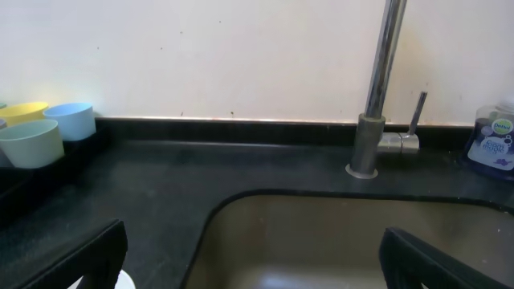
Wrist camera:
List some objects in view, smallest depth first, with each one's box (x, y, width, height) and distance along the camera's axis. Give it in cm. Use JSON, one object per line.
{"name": "black tray", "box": [0, 126, 111, 101], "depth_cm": 33.4}
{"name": "light green cup", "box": [0, 120, 64, 49], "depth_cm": 36.1}
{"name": "metal faucet", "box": [346, 0, 80, 179], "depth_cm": 37.7}
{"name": "foam hand wash bottle", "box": [462, 97, 52, 84], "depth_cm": 40.6}
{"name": "brown sink", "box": [185, 195, 329, 94], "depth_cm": 40.8}
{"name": "white round object", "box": [498, 96, 16, 17], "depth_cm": 41.1}
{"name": "light blue cup", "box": [43, 103, 53, 38], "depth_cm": 44.2}
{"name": "yellow cup", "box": [0, 102, 48, 25], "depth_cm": 46.9}

